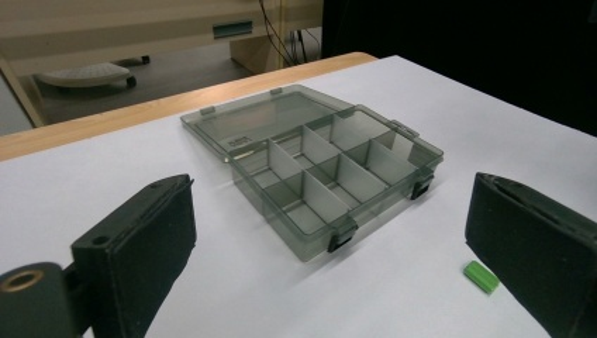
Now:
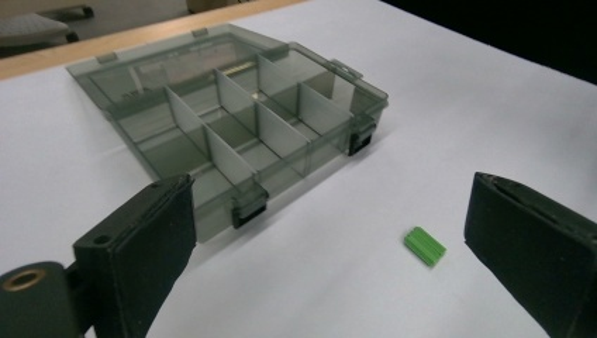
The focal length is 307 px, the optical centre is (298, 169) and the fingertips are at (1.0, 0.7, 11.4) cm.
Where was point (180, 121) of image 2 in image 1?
[274, 165]
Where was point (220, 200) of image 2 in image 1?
[324, 229]
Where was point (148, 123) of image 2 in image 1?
[247, 164]
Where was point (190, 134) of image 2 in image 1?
[293, 176]
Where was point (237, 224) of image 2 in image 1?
[331, 249]
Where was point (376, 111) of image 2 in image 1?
[434, 165]
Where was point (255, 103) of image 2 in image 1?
[338, 154]
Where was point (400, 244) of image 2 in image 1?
[460, 274]
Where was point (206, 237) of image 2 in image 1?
[308, 257]
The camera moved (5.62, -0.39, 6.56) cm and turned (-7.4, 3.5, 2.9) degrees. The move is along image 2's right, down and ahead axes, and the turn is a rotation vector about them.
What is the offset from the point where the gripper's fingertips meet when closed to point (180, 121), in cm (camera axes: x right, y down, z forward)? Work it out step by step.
Match in image 1: (274, 165)
Lens distortion: small
Without the rotation = (274, 165) rotated by (7.4, -3.5, -2.9) degrees = (253, 127)
Disparity in x = 253 − 180 = 73 px
Pixels from centre = 253 − 298 = -45 px
Depth = (focal length × move right − pixels from centre × move ahead) / disparity = (307 × 5.62 − (-45) × 6.56) / 73 = (1725.34 − (-295.2)) / 73 = 2020.54 / 73 = 27.7 cm
Right of the camera = (x − centre x) × depth / focal length = (180 − 298) × 27.7 / 307 = -10.6 cm
Down from the camera = (y − centre y) × depth / focal length = (121 − 169) × 27.7 / 307 = -4.3 cm
Offset = (right, down, depth) − fingertips = (-10.6, -4.3, 27.7) − (1.0, 0.7, 11.4) = (-11.6, -5.0, 16.3) cm
Would the fingertips close on that exact spot? no
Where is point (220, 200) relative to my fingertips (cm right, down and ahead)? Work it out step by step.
Match in image 1: (324, 229)
Lens distortion: small
Without the rotation = (324, 229) rotated by (7.4, -3.5, -2.9) degrees = (307, 188)
Disparity in x = 307 − 220 = 87 px
Pixels from centre = 307 − 298 = 9 px
Depth = (focal length × move right − pixels from centre × move ahead) / disparity = (307 × 5.62 − 9 × 6.56) / 87 = (1725.34 − 59.04) / 87 = 1666.3 / 87 = 19.2 cm
Right of the camera = (x − centre x) × depth / focal length = (220 − 298) × 19.2 / 307 = -4.9 cm
Down from the camera = (y − centre y) × depth / focal length = (200 − 169) × 19.2 / 307 = 1.9 cm
Offset = (right, down, depth) − fingertips = (-4.9, 1.9, 19.2) − (1.0, 0.7, 11.4) = (-5.9, 1.2, 7.8) cm
Would the fingertips close on that exact spot? no
